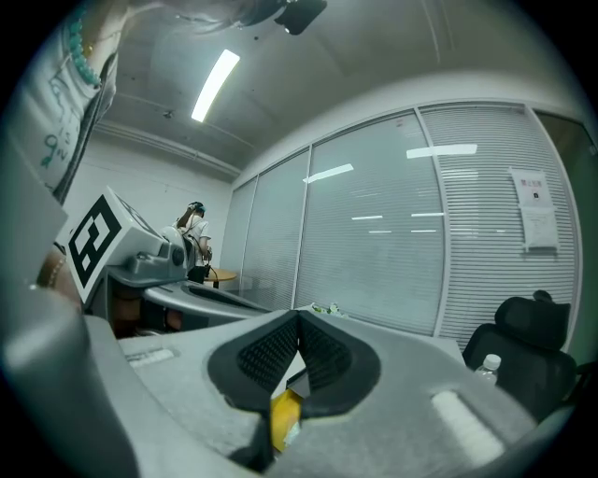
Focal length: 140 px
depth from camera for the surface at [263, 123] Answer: Close to 2233 mm.
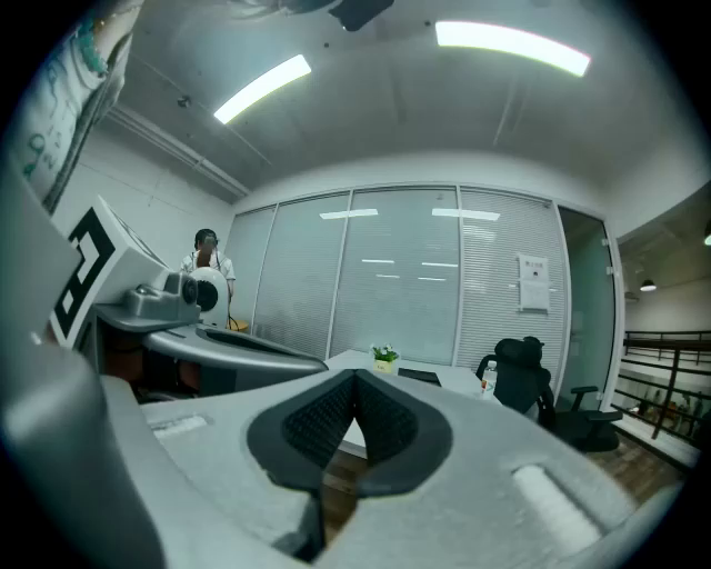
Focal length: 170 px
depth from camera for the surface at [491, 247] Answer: Close to 1246 mm.
